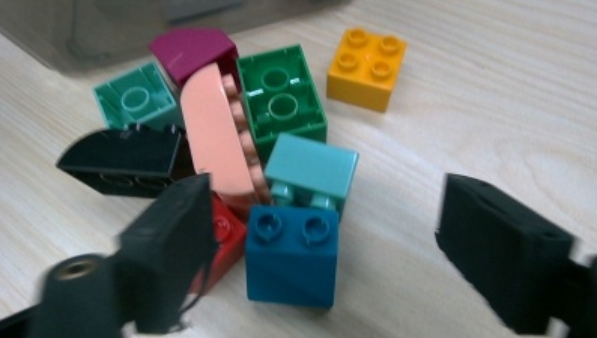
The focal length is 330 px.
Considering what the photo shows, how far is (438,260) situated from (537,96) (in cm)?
10.3

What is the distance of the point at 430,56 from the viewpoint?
0.18 meters

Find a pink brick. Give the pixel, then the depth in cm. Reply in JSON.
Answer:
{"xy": [217, 138], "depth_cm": 12.8}

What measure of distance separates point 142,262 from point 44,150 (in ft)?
0.49

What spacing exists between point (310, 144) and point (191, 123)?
0.05 meters

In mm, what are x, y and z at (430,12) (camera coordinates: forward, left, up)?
(195, -79, 93)

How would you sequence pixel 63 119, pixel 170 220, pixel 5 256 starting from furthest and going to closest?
pixel 63 119
pixel 5 256
pixel 170 220

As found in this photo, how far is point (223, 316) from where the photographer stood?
0.13 metres

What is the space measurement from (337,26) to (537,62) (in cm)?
11.1

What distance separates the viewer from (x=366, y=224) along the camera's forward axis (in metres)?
0.14

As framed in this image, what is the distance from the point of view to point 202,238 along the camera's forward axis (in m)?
0.08

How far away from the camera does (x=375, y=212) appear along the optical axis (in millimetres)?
145

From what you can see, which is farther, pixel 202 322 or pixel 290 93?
pixel 290 93

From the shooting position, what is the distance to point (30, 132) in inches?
6.83

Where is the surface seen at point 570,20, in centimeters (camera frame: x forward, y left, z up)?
(18.6, -15.6, 8.5)

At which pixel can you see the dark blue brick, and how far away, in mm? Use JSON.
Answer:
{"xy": [293, 254], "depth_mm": 109}

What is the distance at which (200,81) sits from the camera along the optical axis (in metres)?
0.14

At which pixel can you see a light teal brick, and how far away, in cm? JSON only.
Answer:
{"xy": [316, 167], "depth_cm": 12.1}

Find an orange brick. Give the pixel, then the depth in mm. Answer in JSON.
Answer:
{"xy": [366, 65], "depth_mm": 155}

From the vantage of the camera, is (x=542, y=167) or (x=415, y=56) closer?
(x=542, y=167)

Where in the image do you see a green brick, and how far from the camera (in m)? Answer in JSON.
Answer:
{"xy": [281, 96], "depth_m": 0.146}

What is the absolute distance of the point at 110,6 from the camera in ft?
0.50
